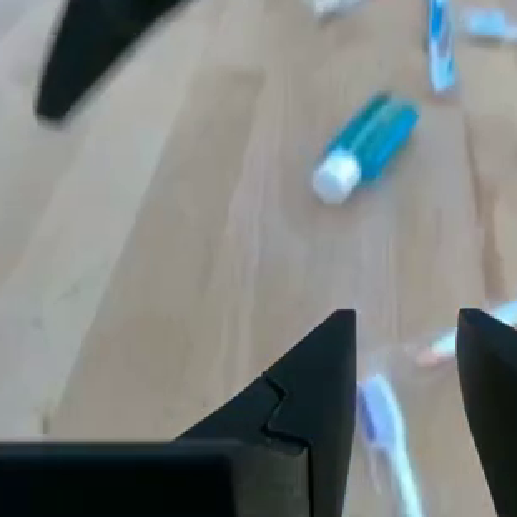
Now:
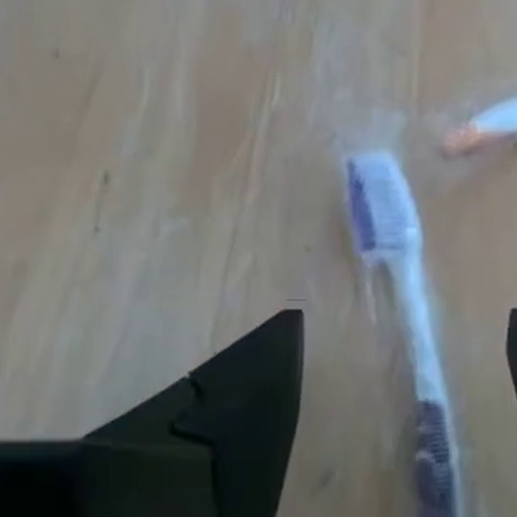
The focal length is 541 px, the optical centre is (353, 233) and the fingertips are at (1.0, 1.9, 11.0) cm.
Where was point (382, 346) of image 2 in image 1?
[385, 509]
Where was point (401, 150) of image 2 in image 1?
[389, 370]
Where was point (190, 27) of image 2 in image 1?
[249, 297]
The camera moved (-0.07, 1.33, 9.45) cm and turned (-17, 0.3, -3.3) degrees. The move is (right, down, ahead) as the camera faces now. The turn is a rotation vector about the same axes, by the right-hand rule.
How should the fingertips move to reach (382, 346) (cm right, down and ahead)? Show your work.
In image 1: (385, 509)
Lens distortion: small, but there's too little parallax to triangulate reliably
Depth by eye: about 13.8 cm
Right of the camera = (x - centre x) * depth / focal length = (382 - 353) * 13.8 / 541 = 0.7 cm
Down from the camera = (y - centre y) * depth / focal length = (346 - 233) * 13.8 / 541 = 2.9 cm
Offset = (right, down, depth) - fingertips = (0.7, 2.9, 13.8) - (1.0, 1.9, 11.0) = (-0.3, 1.0, 2.8) cm
Between the fingers? no
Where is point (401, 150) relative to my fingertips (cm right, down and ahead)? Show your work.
In image 1: (389, 370)
Lens distortion: small
With the camera's turn undone = (389, 370) rotated by (17, -0.3, 3.3) degrees = (382, 208)
Parallax in y = 208 - 150 = 58 px
Pixels from centre = 208 - 233 = -25 px
Depth = (focal length * move down - pixels from centre * move ahead) / parallax = (541 * 1.33 - (-25) * 9.45) / 58 = (719.53 - (-236.25)) / 58 = 955.78 / 58 = 16.5 cm
Right of the camera = (x - centre x) * depth / focal length = (401 - 353) * 16.5 / 541 = 1.5 cm
Down from the camera = (y - centre y) * depth / focal length = (150 - 233) * 16.5 / 541 = -2.5 cm
Offset = (right, down, depth) - fingertips = (1.5, -2.5, 16.5) - (1.0, 1.9, 11.0) = (0.5, -4.4, 5.5) cm
Between the fingers? no
